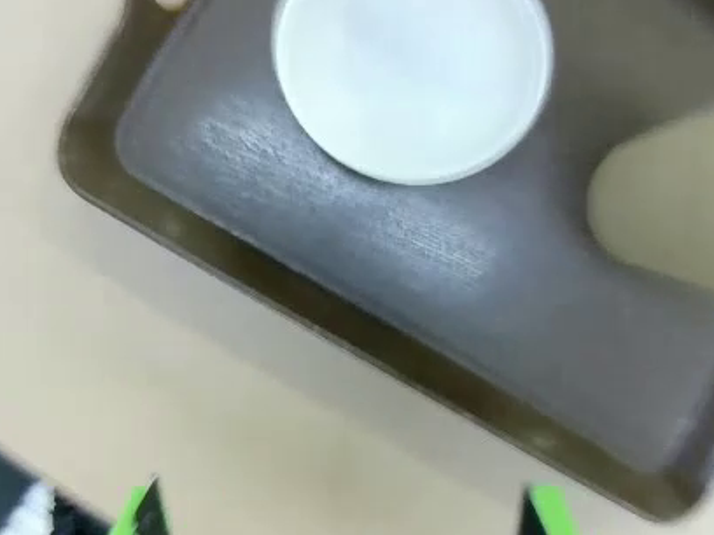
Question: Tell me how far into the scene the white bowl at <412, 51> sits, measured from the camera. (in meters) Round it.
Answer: 0.29 m

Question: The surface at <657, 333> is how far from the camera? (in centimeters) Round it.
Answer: 32 cm

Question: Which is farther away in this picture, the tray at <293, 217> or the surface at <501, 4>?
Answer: the tray at <293, 217>

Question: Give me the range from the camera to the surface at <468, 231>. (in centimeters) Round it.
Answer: 31 cm

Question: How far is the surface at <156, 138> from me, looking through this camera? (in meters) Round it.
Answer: 0.30 m

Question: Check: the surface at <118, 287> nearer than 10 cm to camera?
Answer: no

